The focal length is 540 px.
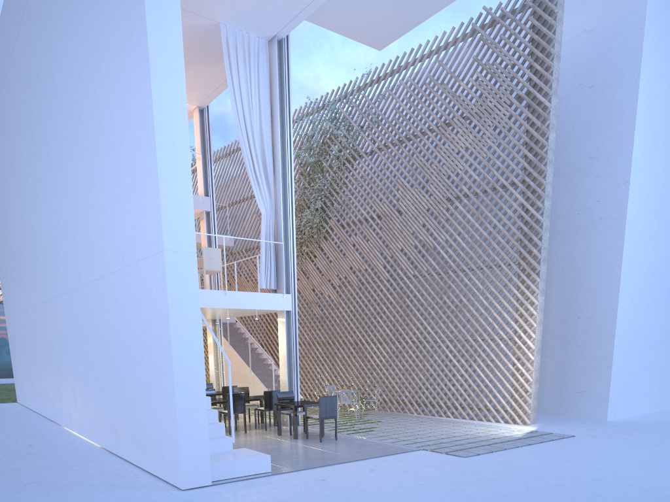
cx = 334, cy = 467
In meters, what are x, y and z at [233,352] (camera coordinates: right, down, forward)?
(-1.63, -1.85, 8.67)

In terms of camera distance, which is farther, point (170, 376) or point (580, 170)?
point (580, 170)

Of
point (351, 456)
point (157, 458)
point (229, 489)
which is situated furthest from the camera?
point (351, 456)

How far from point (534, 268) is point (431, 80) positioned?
2.53m

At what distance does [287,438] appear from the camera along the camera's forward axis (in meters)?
5.09

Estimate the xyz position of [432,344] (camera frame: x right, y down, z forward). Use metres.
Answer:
(1.18, -1.48, 6.49)

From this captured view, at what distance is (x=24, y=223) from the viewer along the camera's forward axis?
6324mm

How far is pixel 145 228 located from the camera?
3174 millimetres

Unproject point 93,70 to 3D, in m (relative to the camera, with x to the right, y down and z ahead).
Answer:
(-1.58, -2.60, 3.53)

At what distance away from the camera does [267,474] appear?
3.65m

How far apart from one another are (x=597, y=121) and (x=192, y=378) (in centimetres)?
543

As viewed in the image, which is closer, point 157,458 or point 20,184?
point 157,458

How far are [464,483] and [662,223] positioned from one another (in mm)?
4877

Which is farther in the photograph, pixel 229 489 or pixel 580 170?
pixel 580 170

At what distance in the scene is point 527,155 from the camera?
5318 mm

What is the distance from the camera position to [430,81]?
6.02 m

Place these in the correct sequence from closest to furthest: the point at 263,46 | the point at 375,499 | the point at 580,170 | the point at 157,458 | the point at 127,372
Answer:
1. the point at 375,499
2. the point at 157,458
3. the point at 127,372
4. the point at 263,46
5. the point at 580,170

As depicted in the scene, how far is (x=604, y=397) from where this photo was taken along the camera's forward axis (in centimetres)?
607

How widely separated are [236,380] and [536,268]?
194 inches

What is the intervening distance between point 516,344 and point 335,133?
151 inches

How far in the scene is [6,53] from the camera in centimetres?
576

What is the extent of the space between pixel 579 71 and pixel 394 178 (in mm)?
2185

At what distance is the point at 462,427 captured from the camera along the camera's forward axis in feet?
18.5
